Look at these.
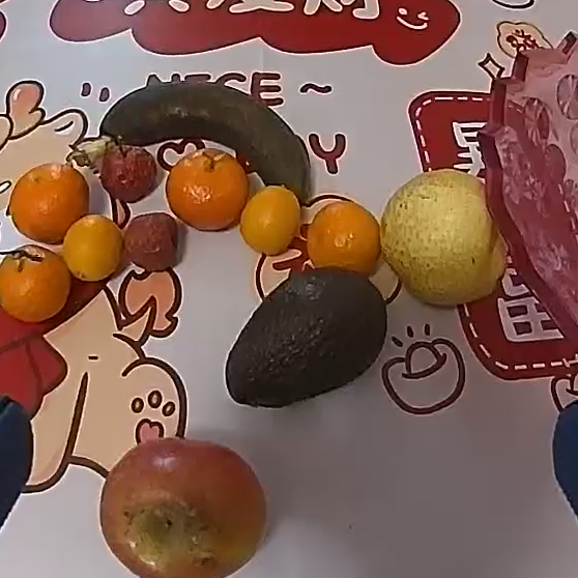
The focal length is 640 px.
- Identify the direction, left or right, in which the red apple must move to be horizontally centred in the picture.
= right
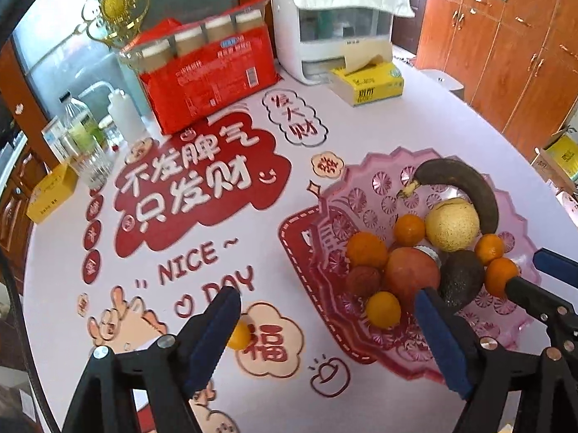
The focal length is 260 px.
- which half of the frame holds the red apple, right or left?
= right
